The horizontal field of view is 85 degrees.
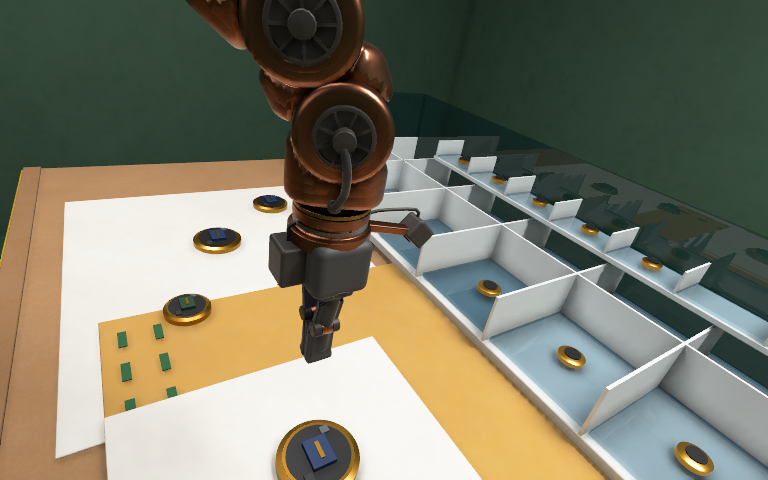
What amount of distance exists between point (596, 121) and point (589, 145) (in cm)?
12.4

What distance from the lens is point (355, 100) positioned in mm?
262

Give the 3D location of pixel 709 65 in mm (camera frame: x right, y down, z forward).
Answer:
(1353, -725, 1734)

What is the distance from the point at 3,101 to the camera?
1.792m

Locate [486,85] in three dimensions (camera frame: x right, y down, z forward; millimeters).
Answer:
(674, -1016, 2742)

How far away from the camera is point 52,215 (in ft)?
3.035

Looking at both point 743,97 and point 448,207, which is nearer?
point 448,207

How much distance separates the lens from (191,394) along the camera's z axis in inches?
22.76

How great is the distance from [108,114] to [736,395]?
2.465 metres

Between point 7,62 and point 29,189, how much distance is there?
120.6 centimetres

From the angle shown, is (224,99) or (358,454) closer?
(358,454)

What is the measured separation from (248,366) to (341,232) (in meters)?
0.419

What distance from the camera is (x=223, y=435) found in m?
0.534

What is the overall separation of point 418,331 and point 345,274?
47.4 centimetres

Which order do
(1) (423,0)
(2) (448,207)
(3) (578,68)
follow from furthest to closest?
(1) (423,0) → (3) (578,68) → (2) (448,207)

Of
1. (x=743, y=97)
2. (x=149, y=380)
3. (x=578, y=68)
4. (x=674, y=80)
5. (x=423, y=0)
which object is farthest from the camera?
(x=423, y=0)

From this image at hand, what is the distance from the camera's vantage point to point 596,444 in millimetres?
597

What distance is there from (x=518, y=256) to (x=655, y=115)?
4.940 feet

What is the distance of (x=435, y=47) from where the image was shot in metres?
2.777

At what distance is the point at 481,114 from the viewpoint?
2813mm

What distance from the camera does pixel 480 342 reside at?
75.5cm

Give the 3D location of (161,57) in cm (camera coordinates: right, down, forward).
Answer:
(-107.2, -87.9, 201.0)

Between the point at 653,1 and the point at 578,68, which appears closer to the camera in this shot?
the point at 653,1
